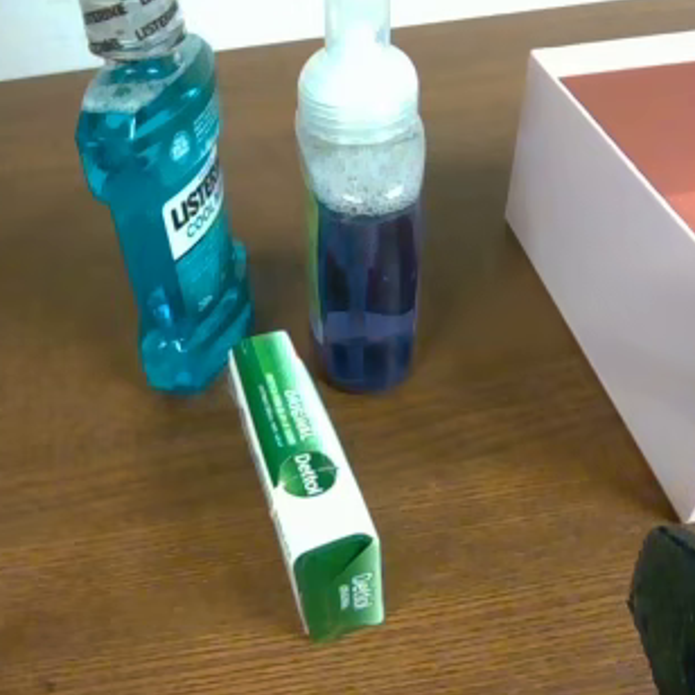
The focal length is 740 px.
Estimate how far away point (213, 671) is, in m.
0.232
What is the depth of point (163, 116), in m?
0.239
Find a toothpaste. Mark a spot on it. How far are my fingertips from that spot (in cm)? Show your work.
Where the fingertips would meet: pixel (287, 570), depth ≈ 9.5 cm
Toothpaste: pixel (308, 481), depth ≈ 21.4 cm
Ahead = object depth - fingertip depth = 21.4 - 9.5 = 11.9 cm
Right of the fingertips ≈ 0.5 cm
Down from the fingertips ≈ 1.6 cm
Straight-line distance = √(ahead² + right² + down²) = √(11.9² + 0.5² + 1.6²) = 12.0 cm
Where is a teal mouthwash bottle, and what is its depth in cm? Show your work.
Location: (147, 129)
Edges: (86, 171), (215, 150)
Apparent span = √((215 - 86)² + (171 - 150)²) = 131 px
Real span ≈ 4.6 cm
Depth = focal length · real span / apparent span = 740 · 4.6 / 131 = 26.0 cm
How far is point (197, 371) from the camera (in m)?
0.311
